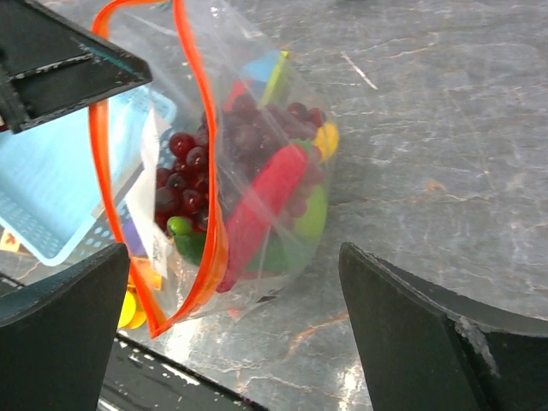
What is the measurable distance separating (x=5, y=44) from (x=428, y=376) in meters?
0.218

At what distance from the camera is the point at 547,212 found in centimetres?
38.0

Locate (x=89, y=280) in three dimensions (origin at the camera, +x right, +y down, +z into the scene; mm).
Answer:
(-55, 22, 104)

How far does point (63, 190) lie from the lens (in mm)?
458

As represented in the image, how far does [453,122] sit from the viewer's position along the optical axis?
0.422 meters

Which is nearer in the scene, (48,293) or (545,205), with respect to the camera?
(48,293)

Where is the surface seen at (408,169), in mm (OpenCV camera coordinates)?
(142, -39, 411)

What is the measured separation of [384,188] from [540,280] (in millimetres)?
160

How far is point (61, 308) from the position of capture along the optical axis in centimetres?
8.7

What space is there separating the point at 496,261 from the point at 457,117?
6.23 inches

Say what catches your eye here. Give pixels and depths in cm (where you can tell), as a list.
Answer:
- zip-top bag (235, 51)
- grapes (187, 175): 24.2 cm

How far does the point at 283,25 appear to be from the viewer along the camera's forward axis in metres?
0.500

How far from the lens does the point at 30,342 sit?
0.074 meters

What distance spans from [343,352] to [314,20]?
1.339 feet

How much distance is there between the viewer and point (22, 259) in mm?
435

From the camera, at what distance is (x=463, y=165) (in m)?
0.405

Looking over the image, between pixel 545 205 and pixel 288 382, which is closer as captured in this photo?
pixel 288 382

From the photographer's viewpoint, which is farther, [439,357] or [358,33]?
[358,33]
